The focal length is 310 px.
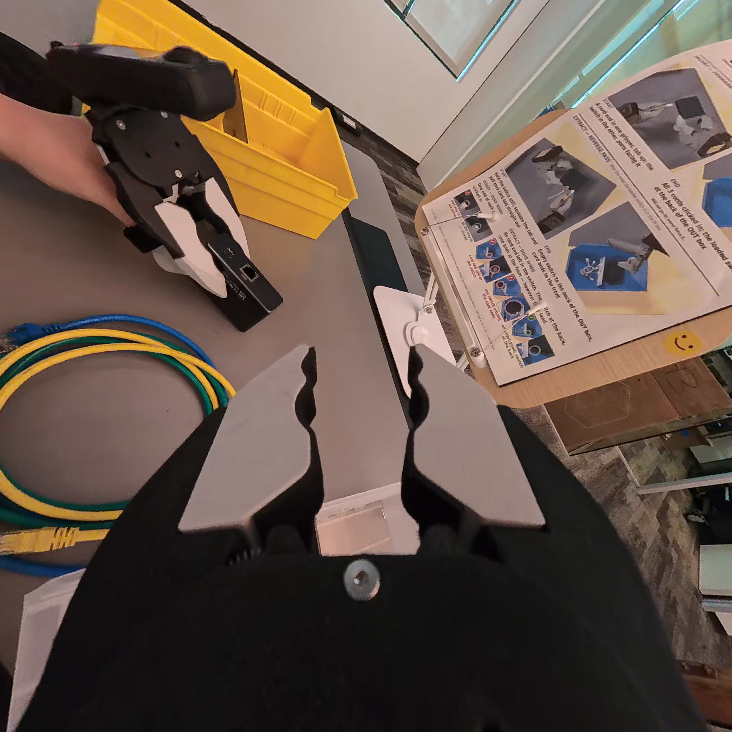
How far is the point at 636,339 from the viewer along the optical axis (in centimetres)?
30.6

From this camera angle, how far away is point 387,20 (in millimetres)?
2226

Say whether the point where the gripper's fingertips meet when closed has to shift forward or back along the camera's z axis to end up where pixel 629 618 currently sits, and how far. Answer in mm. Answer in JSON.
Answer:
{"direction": "back", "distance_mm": 96}

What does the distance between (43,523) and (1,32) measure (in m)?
0.52

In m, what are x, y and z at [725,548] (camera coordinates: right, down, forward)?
(3.725, 1.887, 3.184)

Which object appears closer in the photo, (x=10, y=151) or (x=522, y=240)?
(x=10, y=151)

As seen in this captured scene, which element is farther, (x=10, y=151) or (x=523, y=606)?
(x=10, y=151)

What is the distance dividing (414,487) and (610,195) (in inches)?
16.70

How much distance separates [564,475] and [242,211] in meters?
0.48

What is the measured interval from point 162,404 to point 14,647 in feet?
0.53

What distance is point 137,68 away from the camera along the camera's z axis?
0.18 meters

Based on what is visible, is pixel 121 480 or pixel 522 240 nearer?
pixel 121 480

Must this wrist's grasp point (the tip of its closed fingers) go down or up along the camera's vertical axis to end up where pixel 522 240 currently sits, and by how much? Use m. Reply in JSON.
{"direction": "up", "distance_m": 0.147}

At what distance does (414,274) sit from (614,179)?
36.4 centimetres

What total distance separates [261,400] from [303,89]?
3282mm

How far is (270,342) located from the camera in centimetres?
36.7

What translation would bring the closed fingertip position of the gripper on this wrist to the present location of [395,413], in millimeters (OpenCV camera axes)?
(43, 75, 296)

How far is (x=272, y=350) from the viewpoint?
36.4cm

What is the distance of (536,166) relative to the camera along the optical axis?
382 millimetres

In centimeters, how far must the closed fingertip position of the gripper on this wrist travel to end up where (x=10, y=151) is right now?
31.1

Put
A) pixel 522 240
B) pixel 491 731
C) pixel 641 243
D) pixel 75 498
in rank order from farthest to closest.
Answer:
1. pixel 522 240
2. pixel 641 243
3. pixel 75 498
4. pixel 491 731

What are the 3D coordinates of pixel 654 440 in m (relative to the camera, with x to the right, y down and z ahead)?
(3.958, 1.027, 4.209)

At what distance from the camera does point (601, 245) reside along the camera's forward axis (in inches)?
13.07

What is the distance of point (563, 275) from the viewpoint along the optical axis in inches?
13.63

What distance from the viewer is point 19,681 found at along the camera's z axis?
144 mm

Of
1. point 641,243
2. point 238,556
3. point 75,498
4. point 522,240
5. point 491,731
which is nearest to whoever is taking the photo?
point 491,731

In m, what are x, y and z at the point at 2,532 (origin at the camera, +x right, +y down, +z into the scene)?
(-0.212, 0.097, 0.179)
